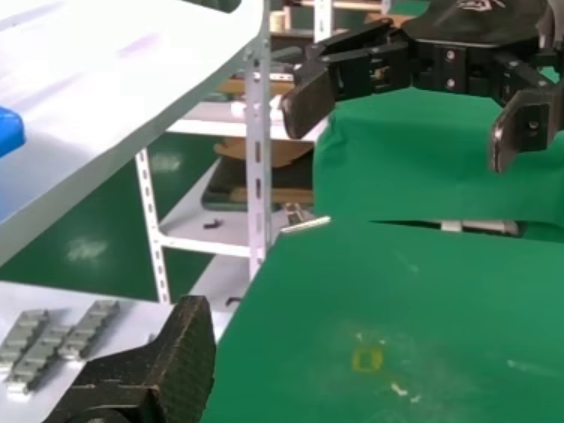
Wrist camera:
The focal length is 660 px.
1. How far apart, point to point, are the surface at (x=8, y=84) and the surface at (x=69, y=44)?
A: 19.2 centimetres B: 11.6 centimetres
B
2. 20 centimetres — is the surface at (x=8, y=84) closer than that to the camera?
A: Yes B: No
B
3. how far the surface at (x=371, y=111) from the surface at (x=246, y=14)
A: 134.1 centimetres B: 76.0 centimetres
B
